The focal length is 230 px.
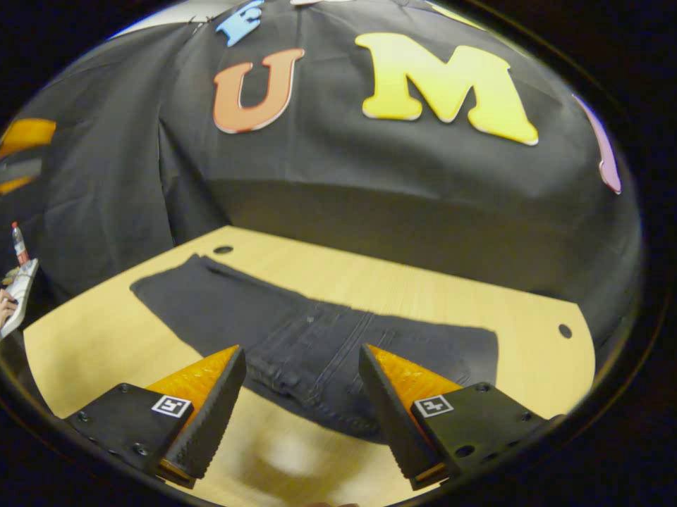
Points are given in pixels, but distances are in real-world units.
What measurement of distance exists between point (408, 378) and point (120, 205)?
750 mm

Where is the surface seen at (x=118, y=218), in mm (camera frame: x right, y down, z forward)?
(-633, -127, 423)

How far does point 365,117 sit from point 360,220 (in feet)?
0.864

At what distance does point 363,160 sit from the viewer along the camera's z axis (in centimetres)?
43.5

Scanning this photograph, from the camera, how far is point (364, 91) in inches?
14.20

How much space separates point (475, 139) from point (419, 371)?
0.497m

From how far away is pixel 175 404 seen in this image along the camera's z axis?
5.0 cm

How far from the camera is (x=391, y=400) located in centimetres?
7.9

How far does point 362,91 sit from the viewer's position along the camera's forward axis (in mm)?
361

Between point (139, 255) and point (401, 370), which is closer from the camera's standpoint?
point (401, 370)

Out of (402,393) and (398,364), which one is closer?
(402,393)

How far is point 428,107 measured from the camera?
0.363 m

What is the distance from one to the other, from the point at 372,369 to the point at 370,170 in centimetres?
43.1

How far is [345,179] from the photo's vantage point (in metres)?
0.456

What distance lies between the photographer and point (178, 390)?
0.215 ft

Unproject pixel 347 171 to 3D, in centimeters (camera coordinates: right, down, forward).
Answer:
(2.3, -19.3, 44.7)
